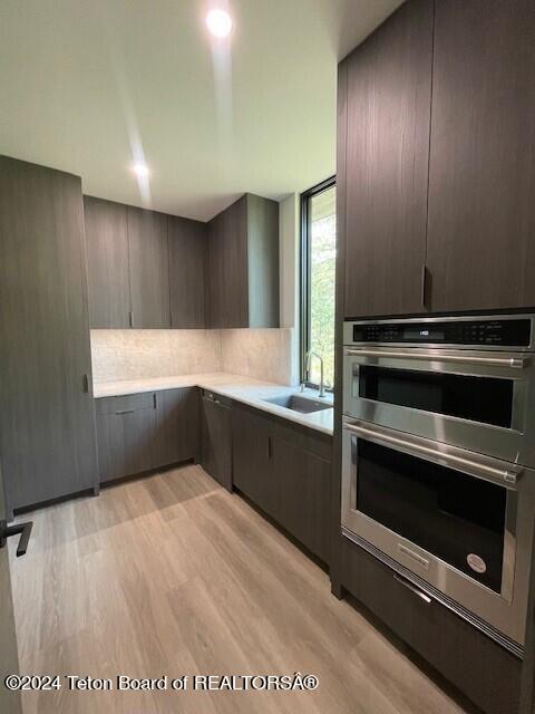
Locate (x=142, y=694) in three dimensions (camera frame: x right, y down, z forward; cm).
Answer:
(-50, 135, 118)

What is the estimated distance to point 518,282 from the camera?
0.88 m

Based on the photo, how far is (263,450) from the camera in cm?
213

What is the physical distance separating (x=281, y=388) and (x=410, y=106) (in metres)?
2.10

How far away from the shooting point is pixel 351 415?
1.41m

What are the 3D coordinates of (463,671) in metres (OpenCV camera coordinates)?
(0.71, 1.14, 1.08)

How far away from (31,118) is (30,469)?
2.35 m

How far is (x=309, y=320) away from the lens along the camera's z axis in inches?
109

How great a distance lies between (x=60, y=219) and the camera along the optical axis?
2275 mm

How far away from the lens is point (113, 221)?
2.78m

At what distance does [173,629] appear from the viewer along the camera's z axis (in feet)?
4.67

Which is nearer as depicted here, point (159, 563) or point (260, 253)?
point (159, 563)

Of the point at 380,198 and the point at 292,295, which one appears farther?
the point at 292,295

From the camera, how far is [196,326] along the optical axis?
332 centimetres

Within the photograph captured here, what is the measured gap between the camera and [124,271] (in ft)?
9.39

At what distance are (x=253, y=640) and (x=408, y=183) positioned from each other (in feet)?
6.86

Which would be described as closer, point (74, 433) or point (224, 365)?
point (74, 433)

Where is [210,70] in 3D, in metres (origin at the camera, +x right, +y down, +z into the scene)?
(-0.27, -1.34, 1.38)

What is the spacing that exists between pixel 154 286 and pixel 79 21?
2.00 m

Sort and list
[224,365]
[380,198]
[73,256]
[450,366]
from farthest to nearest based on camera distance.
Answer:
1. [224,365]
2. [73,256]
3. [380,198]
4. [450,366]

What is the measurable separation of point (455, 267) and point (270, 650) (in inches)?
70.1

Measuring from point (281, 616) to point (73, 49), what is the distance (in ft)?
9.18

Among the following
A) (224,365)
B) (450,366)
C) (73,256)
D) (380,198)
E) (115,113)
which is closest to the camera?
(450,366)
